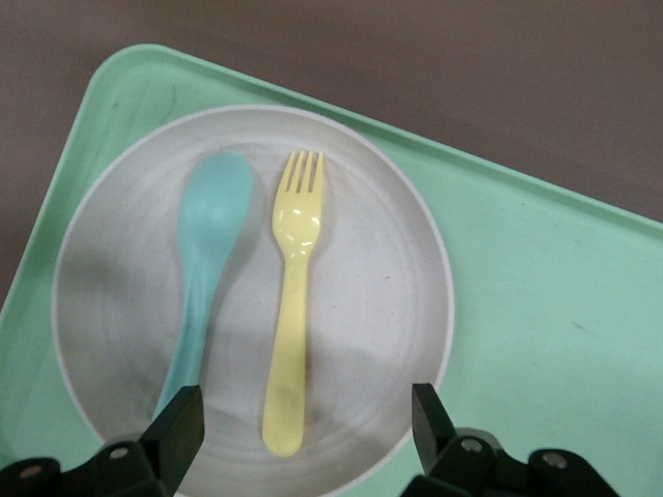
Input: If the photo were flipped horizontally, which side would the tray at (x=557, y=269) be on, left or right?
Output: left
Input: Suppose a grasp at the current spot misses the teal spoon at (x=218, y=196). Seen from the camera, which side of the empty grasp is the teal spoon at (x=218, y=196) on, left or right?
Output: left
